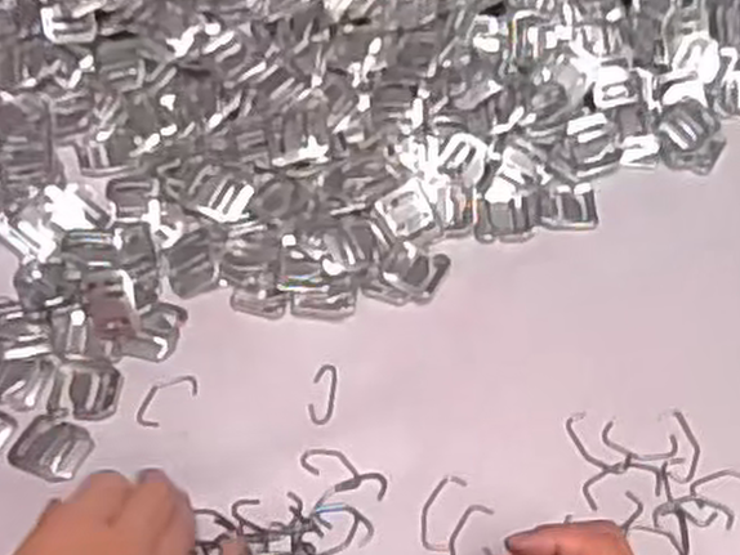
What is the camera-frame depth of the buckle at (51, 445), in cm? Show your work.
Edges: (22, 432), (82, 466)
Actual size parallel to the image plane ≈ 3.5 cm
Apparent size = √((82 - 22)² + (466 - 432)²) = 69 px
Focal length ≈ 990 px
Depth = focal length · actual size / apparent size = 990 · 3.5 / 69 = 50.2 cm
